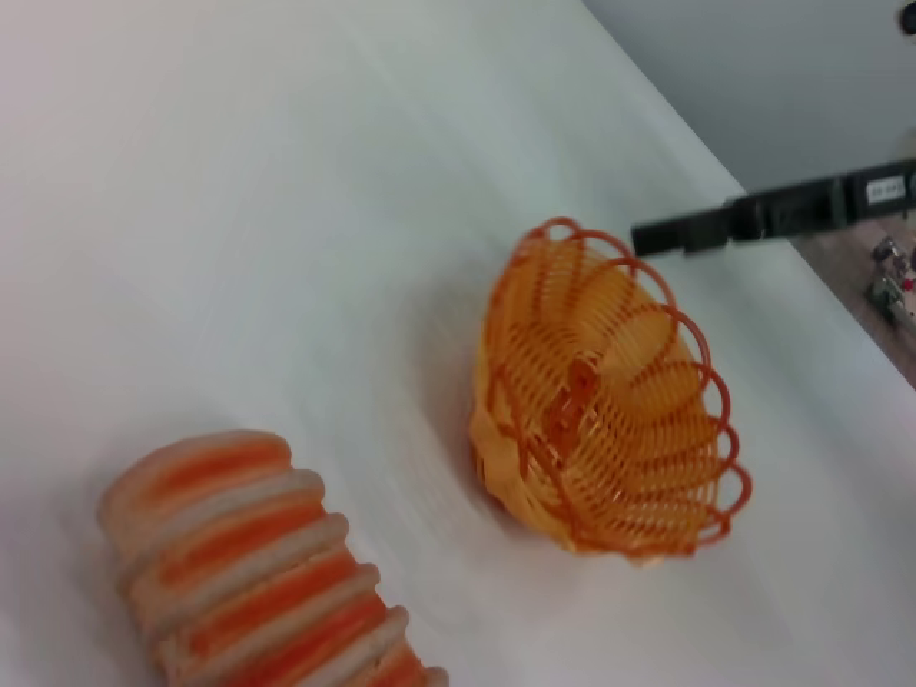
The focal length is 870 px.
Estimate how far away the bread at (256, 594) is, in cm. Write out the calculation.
True span ≈ 6.1 cm
Opposite edges: (155, 660), (344, 539)
Span in the image = √((344 - 155)² + (660 - 539)²) = 224 px
Depth = focal length · true span / span in the image = 870 · 6.1 / 224 = 23.7 cm
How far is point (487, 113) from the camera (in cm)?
55.3
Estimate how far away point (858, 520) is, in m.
0.558
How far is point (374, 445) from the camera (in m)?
0.340
